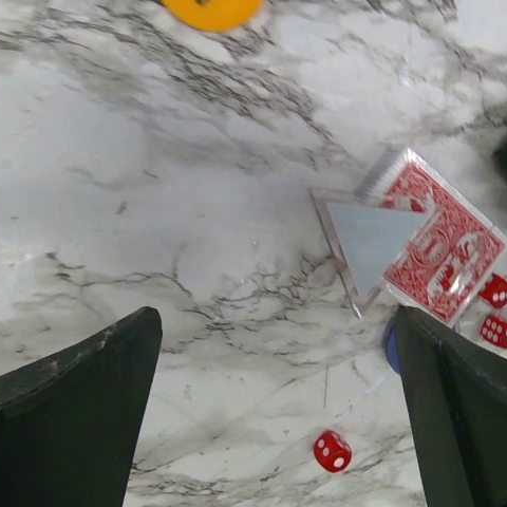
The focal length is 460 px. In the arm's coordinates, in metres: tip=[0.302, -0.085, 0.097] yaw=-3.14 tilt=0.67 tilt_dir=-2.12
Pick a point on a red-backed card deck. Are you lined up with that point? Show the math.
Red-backed card deck: at (438, 274)
Going straight down, the gripper lands at: (220, 247)
Gap right in the picture ≈ 0.112 m
Gap up in the picture ≈ -0.020 m
Picture right, in the arm's axes = (cos(yaw), sin(yaw)) = (cos(-3.14), sin(-3.14)) = (-1.000, -0.002)
Picture up, in the arm's axes = (-sin(yaw), cos(yaw)) = (0.002, -1.000)
Move = gap right × picture right + gap up × picture up = 0.112 × (-1.000, -0.002) + (-0.020) × (0.002, -1.000) = (-0.112, 0.020) m
New position = tip + move = (0.302, -0.085) + (-0.112, 0.020) = (0.190, -0.065) m
Length of the move = √((-0.112)² + 0.020²) = 0.114 m
Lined up (within 0.02 m)? 0.114 ≥ 0.02, so no
